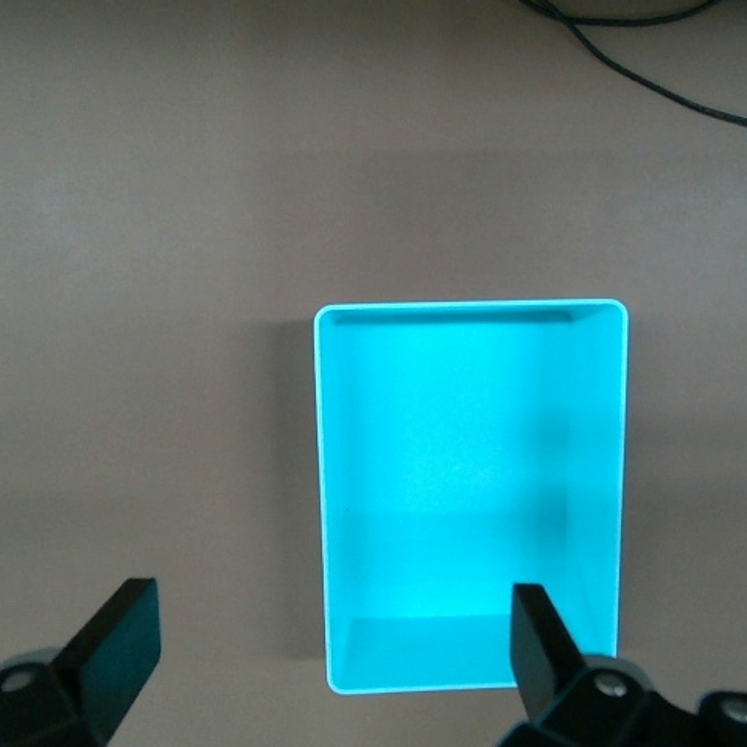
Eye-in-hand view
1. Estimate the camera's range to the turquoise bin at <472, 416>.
22.0 inches.
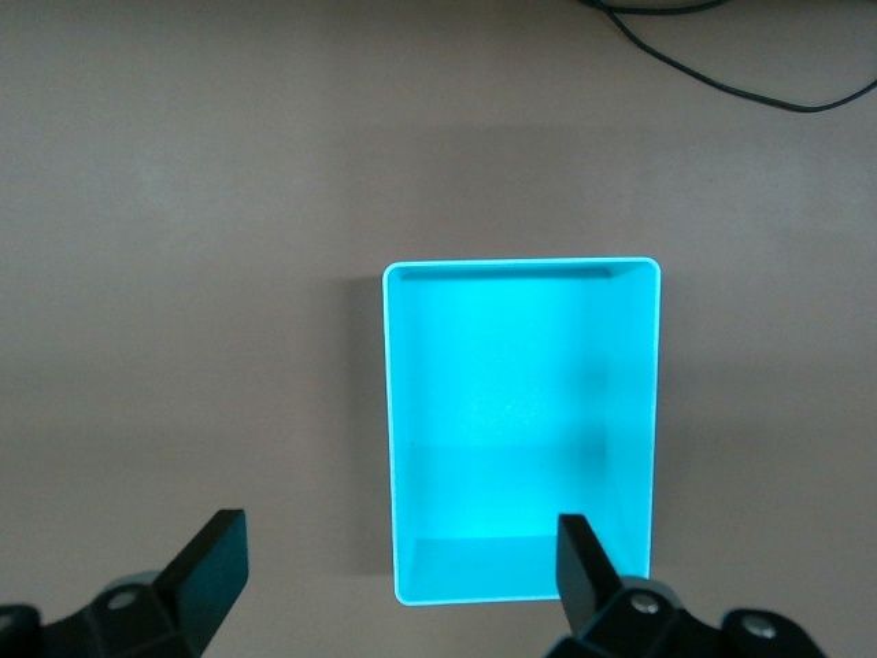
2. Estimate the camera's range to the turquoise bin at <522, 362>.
22.0 inches.
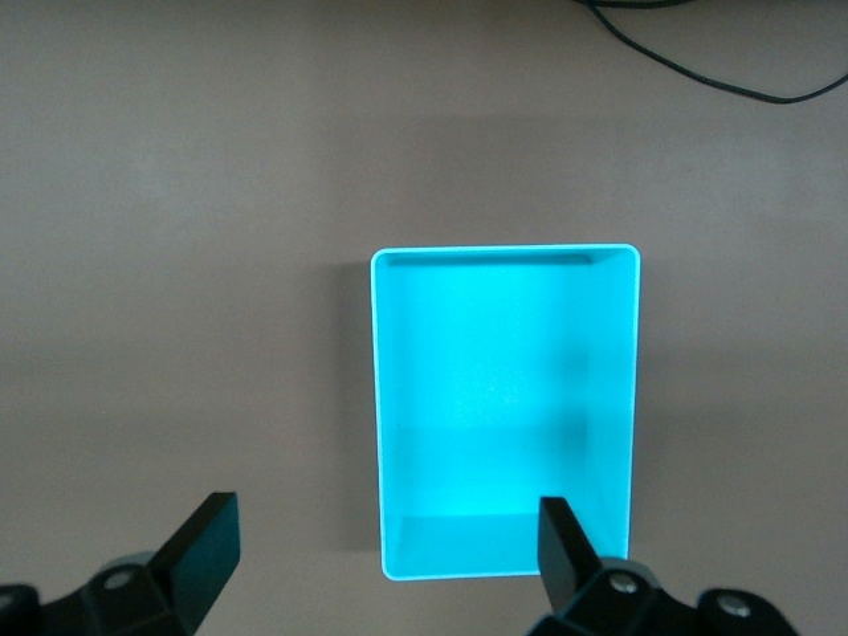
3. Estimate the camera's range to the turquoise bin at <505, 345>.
21.9 inches.
